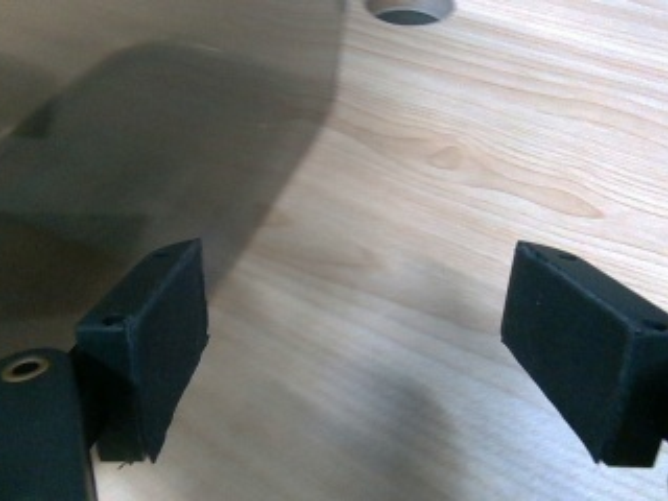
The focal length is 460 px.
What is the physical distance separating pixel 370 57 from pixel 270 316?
146 millimetres

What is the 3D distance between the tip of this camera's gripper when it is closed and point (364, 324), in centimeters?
3.3

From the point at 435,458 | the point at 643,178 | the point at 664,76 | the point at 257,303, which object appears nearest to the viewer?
the point at 435,458

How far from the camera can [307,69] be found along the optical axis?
0.218m

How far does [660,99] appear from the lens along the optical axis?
8.04 inches

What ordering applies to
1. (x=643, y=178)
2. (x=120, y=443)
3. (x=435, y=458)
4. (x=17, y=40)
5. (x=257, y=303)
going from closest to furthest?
(x=120, y=443) < (x=435, y=458) < (x=257, y=303) < (x=643, y=178) < (x=17, y=40)

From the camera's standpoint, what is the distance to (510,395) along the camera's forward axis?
129mm

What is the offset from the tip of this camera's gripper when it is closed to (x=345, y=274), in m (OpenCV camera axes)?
(0.001, 0.002, 0.039)

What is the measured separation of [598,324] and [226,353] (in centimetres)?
9.7

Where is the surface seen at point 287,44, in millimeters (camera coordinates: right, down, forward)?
(-24, -105, 231)

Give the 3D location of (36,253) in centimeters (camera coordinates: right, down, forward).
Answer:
(-10.6, 0.1, 15.5)

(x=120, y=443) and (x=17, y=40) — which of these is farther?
(x=17, y=40)

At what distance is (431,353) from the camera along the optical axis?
13.6 centimetres

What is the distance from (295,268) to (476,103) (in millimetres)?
115

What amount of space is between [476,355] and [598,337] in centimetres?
6.2

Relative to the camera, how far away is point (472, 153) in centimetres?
18.5

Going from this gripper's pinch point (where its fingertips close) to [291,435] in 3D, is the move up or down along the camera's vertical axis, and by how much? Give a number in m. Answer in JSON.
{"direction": "down", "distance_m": 0.043}

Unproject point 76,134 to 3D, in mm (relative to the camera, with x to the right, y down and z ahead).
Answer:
(-113, -51, 192)

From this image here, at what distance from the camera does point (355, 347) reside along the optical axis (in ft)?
0.448

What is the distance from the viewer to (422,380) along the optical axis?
13.1cm

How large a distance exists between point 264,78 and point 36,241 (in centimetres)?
12.2

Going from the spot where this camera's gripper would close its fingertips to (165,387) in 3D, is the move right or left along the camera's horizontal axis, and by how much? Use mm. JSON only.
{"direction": "left", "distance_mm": 32}

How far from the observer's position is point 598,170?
0.180m

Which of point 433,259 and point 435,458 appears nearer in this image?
point 435,458

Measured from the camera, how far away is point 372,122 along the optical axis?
0.642 ft

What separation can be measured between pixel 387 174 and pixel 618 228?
3.28 inches

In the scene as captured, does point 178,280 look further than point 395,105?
No
